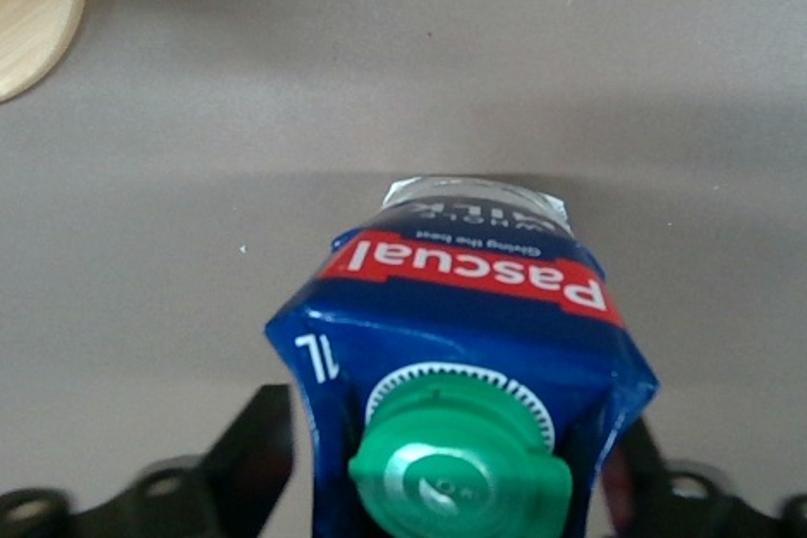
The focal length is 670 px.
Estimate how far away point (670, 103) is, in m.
0.282
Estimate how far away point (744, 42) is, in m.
0.279
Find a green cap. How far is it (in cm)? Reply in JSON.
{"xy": [455, 471], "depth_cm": 9.8}
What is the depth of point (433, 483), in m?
0.098
